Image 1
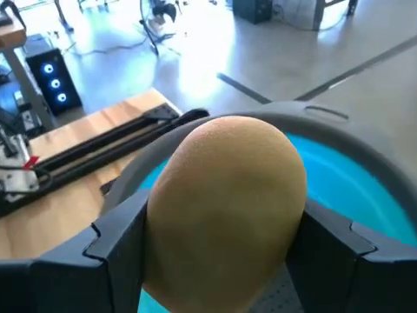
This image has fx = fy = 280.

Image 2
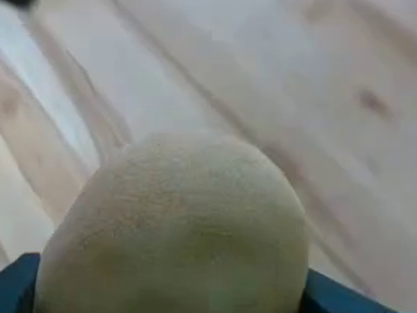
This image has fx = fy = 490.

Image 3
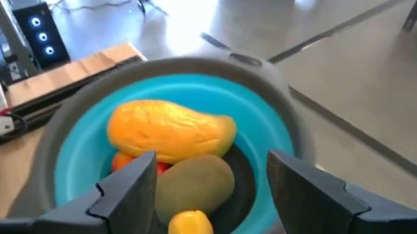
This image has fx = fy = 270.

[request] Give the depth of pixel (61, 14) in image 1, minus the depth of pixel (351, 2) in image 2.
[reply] 3.41 m
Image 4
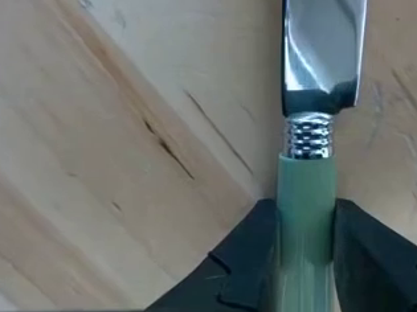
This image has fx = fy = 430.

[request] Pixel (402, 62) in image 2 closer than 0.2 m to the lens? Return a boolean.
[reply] False
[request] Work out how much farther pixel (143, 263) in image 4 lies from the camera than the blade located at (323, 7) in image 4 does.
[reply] 0.02 m
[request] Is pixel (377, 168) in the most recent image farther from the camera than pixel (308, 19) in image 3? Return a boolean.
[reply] False
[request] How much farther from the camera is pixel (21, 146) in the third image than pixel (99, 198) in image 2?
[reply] 0.40 m
